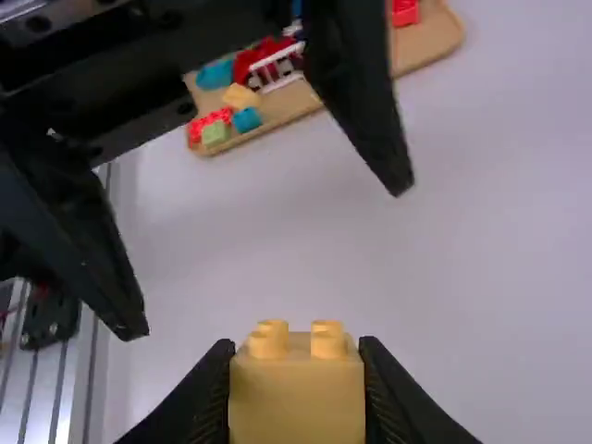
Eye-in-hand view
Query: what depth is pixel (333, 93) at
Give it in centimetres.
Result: 13.9
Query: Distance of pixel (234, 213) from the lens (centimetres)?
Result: 43.5
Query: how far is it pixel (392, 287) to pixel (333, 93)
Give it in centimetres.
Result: 23.2
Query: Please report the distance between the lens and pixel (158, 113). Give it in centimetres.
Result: 14.0
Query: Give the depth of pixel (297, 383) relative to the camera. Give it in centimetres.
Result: 8.1
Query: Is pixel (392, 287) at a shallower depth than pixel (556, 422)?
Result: Nope
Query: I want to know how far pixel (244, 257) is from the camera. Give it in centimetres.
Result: 40.1
